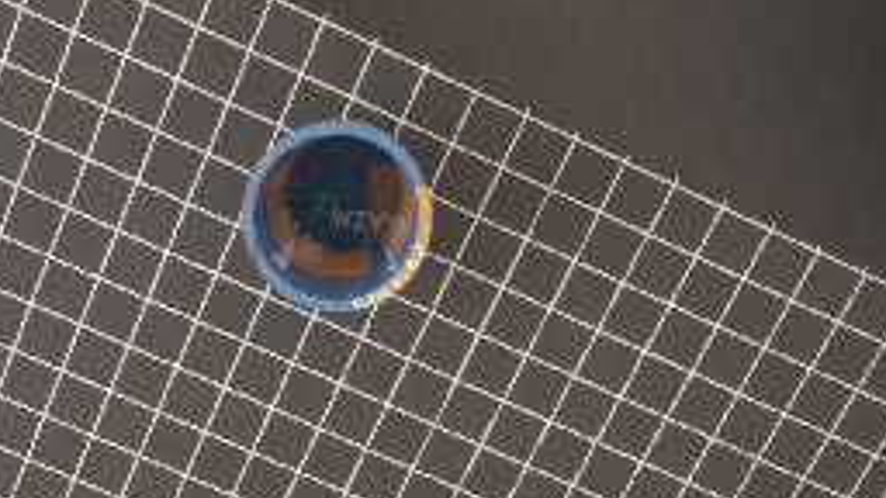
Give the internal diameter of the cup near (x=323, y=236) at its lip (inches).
about 2.1 inches

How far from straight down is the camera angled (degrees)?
about 10 deg

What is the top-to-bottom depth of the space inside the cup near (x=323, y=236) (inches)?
about 2.9 inches

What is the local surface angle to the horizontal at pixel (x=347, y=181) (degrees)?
about 0 deg

